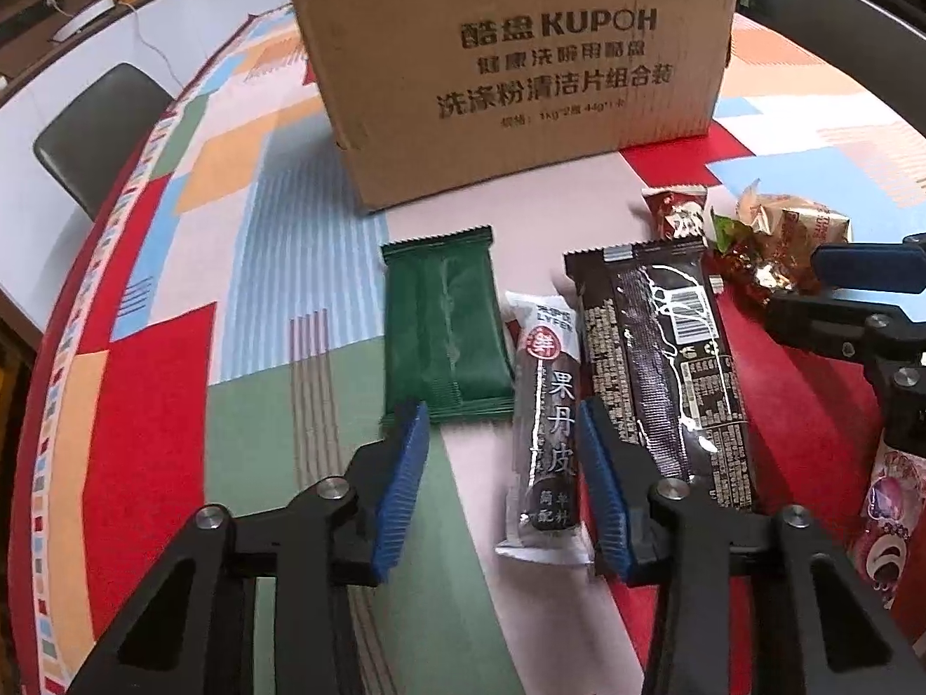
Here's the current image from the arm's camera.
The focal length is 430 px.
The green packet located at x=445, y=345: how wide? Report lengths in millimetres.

49

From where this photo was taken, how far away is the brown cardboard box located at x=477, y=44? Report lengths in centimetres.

17.1

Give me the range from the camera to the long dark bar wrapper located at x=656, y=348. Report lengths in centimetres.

14.6

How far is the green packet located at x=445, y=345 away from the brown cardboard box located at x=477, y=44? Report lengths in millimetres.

134

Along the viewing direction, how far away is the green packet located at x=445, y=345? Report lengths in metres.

0.167

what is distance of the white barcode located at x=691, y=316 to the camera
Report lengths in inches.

5.9

